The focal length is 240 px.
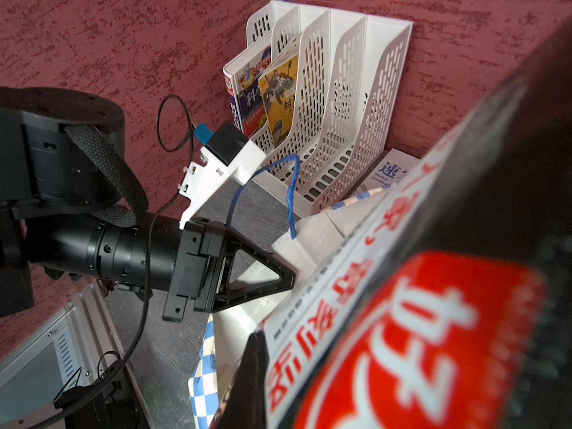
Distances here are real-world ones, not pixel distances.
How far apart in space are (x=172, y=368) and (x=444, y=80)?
708 millimetres

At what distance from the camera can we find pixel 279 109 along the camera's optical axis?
548mm

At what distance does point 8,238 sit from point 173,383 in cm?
41.9

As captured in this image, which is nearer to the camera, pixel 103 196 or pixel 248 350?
pixel 248 350

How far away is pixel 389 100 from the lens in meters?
0.49

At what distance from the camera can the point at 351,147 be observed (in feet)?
2.14

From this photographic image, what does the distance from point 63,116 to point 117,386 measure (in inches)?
20.39

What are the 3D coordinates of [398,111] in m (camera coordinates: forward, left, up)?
(0.562, -0.247, 0.215)

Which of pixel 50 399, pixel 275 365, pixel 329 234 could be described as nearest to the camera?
pixel 275 365

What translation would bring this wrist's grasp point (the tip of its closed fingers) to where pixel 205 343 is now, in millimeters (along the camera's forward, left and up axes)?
(100, 59, -51)

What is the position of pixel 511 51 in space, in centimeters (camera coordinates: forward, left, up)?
(37.7, -31.9, 21.8)

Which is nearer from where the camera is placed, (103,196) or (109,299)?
(103,196)

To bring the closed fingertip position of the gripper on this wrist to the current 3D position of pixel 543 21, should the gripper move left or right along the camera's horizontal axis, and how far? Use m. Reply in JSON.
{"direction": "right", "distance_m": 0.333}

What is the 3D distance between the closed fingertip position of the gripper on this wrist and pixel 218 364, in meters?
0.12

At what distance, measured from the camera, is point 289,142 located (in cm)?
60.0

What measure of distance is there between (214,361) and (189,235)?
3.84 inches

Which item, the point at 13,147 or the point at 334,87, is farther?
the point at 334,87

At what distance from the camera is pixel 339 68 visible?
459mm

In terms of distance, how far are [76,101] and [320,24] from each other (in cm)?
47.8

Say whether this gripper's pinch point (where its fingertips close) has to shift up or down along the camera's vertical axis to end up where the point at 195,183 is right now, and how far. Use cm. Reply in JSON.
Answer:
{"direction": "up", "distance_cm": 7.3}

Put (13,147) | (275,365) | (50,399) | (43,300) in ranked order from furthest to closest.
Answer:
1. (43,300)
2. (50,399)
3. (13,147)
4. (275,365)

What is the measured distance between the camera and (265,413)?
0.06m

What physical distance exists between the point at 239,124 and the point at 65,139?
0.48 meters

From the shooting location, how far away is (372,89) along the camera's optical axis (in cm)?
41.7

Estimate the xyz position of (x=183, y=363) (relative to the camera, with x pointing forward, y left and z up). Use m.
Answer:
(0.451, 0.200, -0.268)

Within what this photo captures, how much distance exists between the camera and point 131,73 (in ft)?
1.33

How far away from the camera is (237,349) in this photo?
21.2 cm
